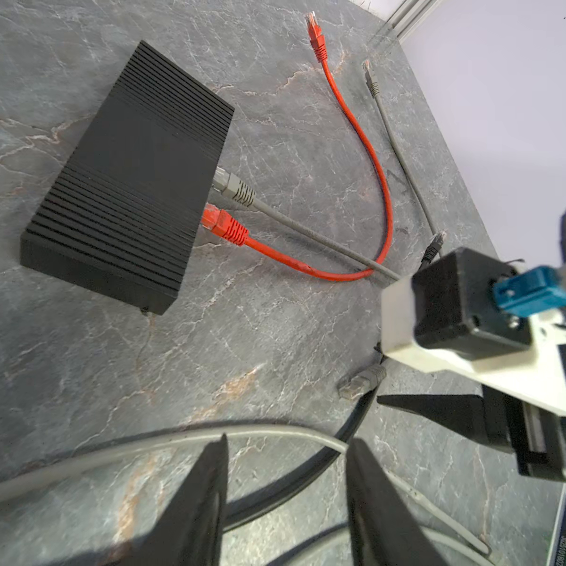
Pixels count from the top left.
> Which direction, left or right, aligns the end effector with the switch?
left
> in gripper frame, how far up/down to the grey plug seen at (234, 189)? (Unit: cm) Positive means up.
4.2
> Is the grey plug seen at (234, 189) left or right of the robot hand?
left
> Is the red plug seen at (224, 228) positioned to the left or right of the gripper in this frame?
left
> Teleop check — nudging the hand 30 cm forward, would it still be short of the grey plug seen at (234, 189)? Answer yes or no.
no
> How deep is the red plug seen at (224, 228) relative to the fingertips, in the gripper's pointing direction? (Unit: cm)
12.9
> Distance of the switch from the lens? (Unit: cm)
16.2
